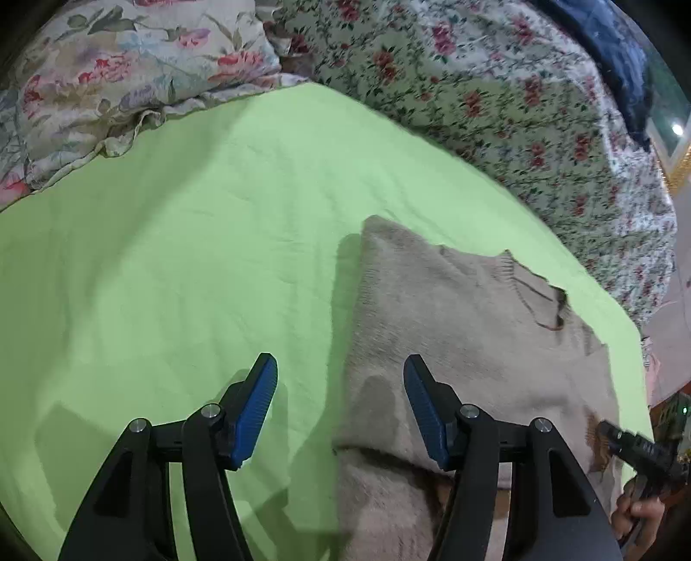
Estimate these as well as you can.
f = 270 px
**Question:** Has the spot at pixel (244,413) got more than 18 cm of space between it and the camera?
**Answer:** no

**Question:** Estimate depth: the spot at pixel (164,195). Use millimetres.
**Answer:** 163

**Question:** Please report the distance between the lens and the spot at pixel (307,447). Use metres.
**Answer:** 0.119

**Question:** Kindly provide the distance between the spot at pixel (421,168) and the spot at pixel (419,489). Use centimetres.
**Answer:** 31.5

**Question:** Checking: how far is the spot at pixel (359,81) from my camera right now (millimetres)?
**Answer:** 306

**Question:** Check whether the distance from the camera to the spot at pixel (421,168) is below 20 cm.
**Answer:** no

